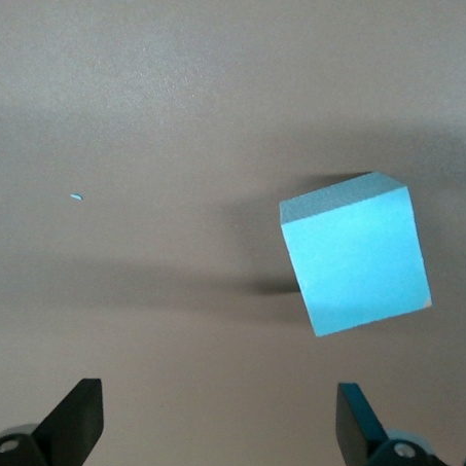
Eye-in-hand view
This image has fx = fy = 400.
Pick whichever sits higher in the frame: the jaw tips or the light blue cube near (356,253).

the light blue cube near (356,253)

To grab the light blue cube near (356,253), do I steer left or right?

right

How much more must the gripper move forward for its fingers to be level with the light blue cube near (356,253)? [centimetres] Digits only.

2.6

